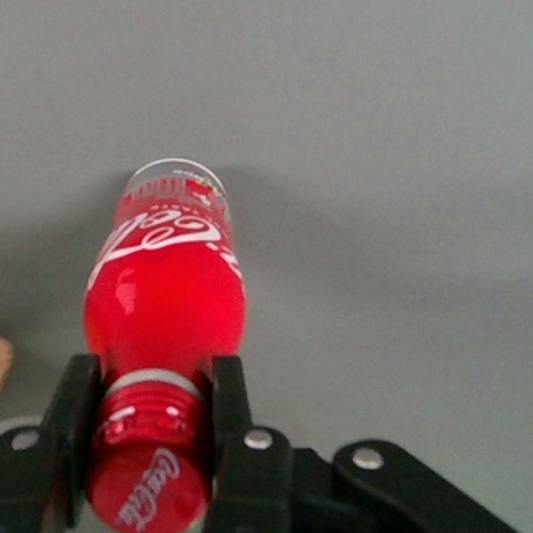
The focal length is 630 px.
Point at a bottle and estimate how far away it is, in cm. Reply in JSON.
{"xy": [167, 295], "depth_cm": 17.4}
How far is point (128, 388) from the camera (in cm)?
13.5
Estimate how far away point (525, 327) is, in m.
0.388
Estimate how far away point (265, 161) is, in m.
0.353
